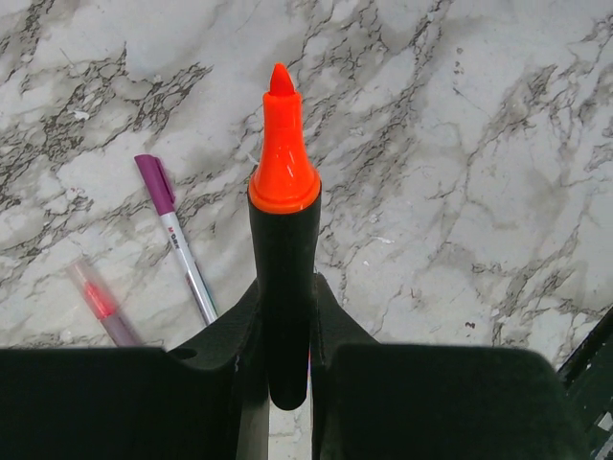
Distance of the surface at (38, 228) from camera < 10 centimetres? No.
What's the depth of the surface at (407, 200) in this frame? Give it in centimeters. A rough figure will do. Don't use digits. Thirty centimetres.
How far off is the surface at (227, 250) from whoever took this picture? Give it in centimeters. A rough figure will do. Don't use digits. Twenty-six centimetres.
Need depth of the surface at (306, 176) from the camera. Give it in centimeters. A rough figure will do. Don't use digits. Eight centimetres.
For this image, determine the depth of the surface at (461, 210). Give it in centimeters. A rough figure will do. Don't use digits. Thirty-one centimetres.
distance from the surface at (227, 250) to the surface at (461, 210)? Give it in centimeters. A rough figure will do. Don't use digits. Nineteen centimetres.
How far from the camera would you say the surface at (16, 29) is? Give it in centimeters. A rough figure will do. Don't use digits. Twenty-four centimetres.
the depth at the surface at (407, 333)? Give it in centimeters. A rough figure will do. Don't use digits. Thirty centimetres.
